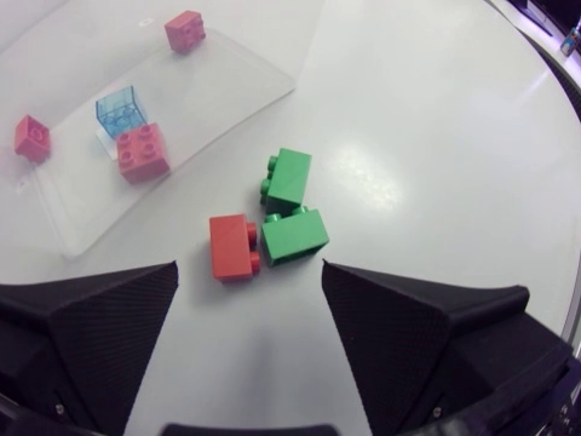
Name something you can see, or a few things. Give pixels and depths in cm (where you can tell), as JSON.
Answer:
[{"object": "see-through blue brick", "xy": [118, 112]}, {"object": "red brick", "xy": [233, 245], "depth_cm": 13.5}]

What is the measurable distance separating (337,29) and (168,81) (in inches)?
7.55

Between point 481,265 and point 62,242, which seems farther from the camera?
point 481,265

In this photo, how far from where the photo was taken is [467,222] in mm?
193

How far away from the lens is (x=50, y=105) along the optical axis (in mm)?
180

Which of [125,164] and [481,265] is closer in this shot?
[125,164]

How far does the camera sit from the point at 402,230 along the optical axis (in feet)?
0.600

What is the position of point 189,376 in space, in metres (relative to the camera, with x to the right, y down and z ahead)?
(-0.057, 0.097, 0.138)

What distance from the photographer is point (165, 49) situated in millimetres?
215

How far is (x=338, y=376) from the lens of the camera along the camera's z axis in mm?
149

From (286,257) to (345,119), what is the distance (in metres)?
0.126

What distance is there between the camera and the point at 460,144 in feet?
0.714

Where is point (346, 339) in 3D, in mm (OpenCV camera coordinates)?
(21, 43, 89)

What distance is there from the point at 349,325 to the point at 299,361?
0.080m

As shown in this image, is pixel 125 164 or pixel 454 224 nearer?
pixel 125 164

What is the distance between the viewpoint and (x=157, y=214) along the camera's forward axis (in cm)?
16.5

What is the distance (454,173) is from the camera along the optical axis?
205 millimetres

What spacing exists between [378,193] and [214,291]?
0.421ft
